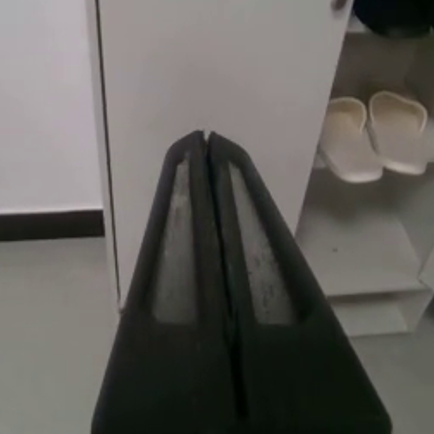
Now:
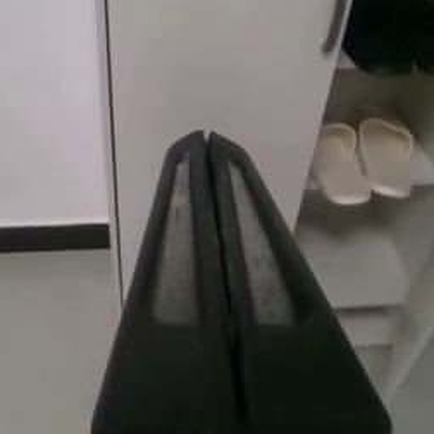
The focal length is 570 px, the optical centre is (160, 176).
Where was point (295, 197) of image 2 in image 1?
[301, 177]
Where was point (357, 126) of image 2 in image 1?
[367, 100]
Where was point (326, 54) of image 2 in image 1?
[337, 11]
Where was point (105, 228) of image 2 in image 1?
[99, 214]
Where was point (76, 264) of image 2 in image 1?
[71, 252]
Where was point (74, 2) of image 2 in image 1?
out of view
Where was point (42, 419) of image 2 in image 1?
[36, 414]
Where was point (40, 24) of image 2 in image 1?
out of view
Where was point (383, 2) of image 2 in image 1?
out of view
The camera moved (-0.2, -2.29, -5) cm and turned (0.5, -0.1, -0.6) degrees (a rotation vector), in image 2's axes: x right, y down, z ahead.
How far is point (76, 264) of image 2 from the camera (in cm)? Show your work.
Same point in image 1: (71, 252)
Lens distortion: small
Corrected for the turn = (71, 252) rotated by (-0.5, 0.1, 0.6) degrees = (71, 256)
Parallax in y = 256 - 264 = -8 px, too small to triangulate
Estimated depth ≈ 113.8 cm
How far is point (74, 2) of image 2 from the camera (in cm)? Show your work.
Same point in image 1: out of view, so can't triangulate
Estimated depth ≈ 82.3 cm
